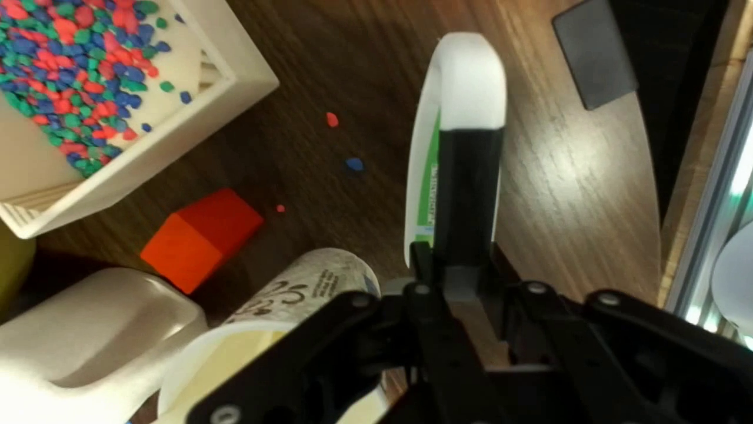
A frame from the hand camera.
Would a 69 mm slot accommodate the red block widthwise? Reply YES or NO.
YES
